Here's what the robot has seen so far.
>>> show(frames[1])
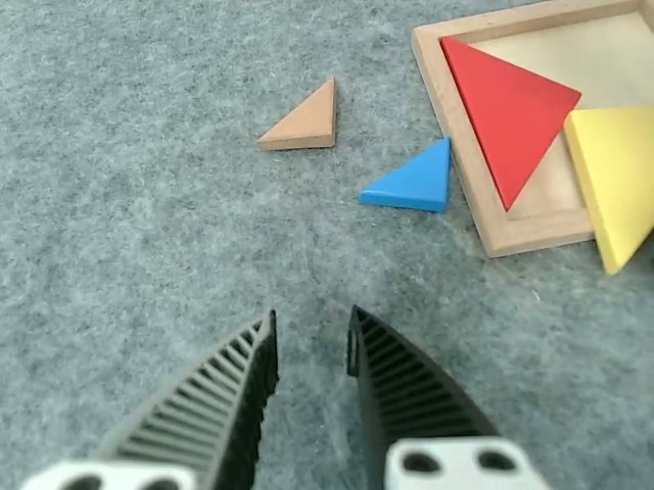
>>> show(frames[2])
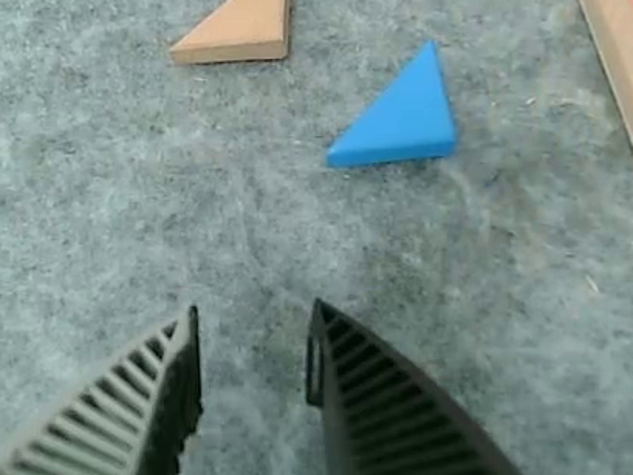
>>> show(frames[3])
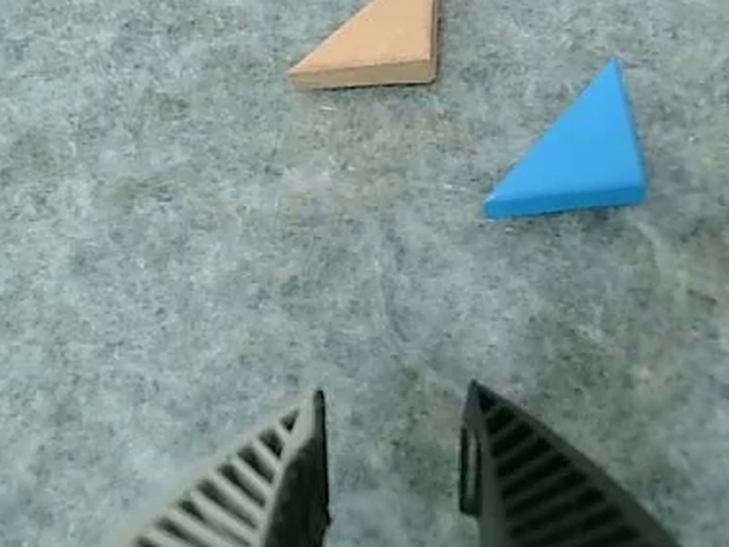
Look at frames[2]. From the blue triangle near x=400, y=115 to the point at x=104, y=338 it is 9.7 cm.
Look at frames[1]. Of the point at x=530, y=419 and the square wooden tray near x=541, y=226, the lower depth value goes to the point at x=530, y=419.
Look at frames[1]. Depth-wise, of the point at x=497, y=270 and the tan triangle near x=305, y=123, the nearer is the point at x=497, y=270.
